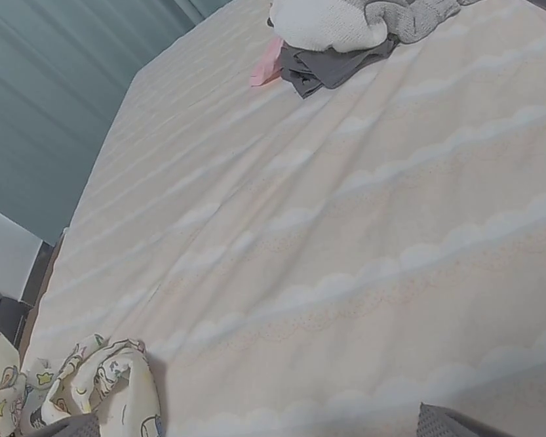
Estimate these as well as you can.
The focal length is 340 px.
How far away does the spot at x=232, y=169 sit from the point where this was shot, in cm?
38.2 centimetres
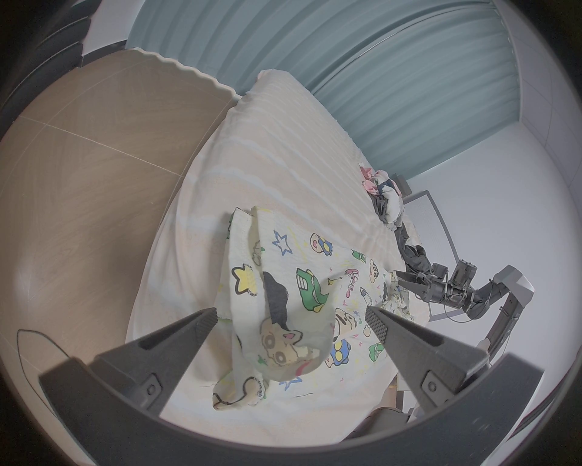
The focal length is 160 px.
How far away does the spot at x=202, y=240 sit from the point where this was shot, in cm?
12.9 centimetres
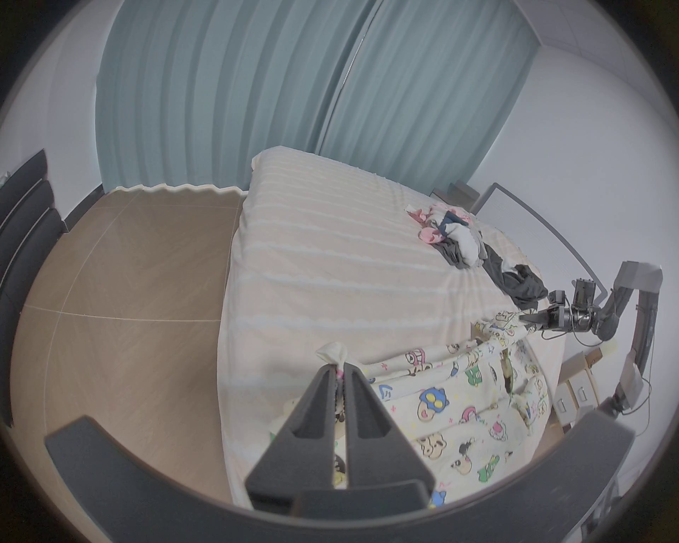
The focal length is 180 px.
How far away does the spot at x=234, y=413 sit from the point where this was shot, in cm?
15.6 centimetres
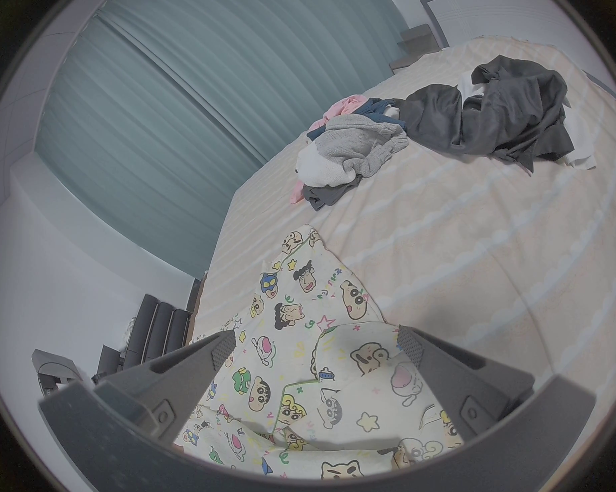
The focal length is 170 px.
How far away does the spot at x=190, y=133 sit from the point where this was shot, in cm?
102.6 centimetres
